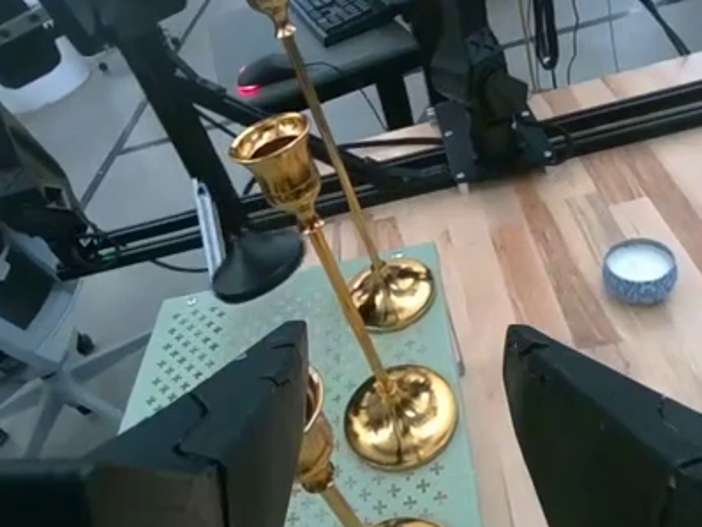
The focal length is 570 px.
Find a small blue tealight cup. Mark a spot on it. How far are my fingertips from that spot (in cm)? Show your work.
Where the fingertips would meet: at (409, 346), depth ≈ 10.9 cm
Small blue tealight cup: at (641, 270), depth ≈ 50.8 cm
Forward = object depth − fingertip depth = 50.8 − 10.9 = 39.9 cm
Right of the fingertips ≈ 24.6 cm
Down from the fingertips ≈ 0.0 cm
Straight-line distance = √(forward² + right² + down²) = √(39.9² + 24.6² + 0.0²) = 46.9 cm
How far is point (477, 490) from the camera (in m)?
0.287
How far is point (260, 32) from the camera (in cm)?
113.8
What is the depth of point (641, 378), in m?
0.467
